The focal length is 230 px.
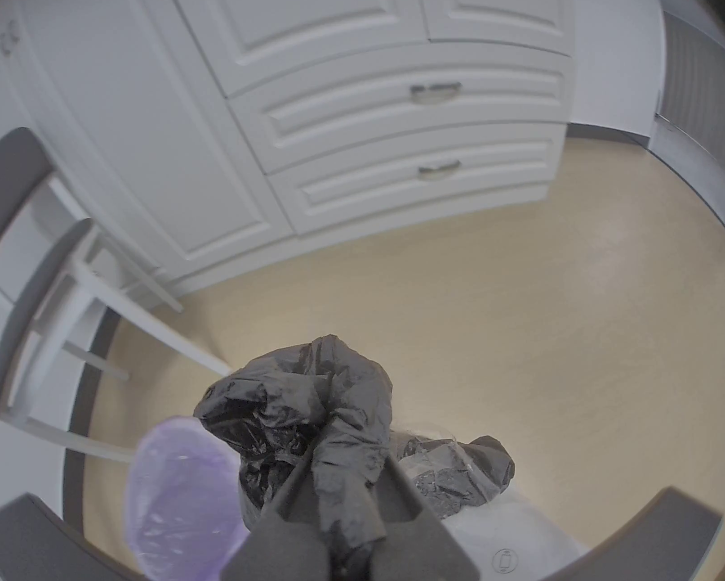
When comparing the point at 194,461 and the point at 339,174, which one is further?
the point at 339,174

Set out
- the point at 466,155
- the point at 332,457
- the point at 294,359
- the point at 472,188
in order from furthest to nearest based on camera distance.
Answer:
the point at 472,188, the point at 466,155, the point at 294,359, the point at 332,457

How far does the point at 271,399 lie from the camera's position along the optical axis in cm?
7.0

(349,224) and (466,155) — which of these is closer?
(466,155)

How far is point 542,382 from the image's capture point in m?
0.355

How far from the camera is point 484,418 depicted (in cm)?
34.5

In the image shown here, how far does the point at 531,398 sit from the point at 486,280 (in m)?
0.275

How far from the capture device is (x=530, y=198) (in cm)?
63.6

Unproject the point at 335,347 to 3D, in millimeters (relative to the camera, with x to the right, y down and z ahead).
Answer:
(-11, 24, 94)

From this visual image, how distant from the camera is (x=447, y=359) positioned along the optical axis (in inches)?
16.71

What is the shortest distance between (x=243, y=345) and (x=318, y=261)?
31.1 centimetres

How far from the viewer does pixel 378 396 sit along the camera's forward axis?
7.6cm

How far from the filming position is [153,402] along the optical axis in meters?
0.475

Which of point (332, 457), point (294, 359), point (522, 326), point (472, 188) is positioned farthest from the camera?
point (472, 188)

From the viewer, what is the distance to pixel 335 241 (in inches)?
26.73

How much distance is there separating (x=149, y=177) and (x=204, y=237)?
221mm

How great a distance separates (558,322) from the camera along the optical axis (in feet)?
1.357

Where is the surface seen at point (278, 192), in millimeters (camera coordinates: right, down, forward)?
(-195, -237, 516)

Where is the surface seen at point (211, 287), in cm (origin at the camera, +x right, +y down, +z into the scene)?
(-51.7, -1.9, 70.8)

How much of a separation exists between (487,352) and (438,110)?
1.655 feet

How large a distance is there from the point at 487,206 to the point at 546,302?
344 millimetres

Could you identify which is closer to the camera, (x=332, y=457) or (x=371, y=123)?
(x=332, y=457)

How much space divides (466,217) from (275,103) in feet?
1.866
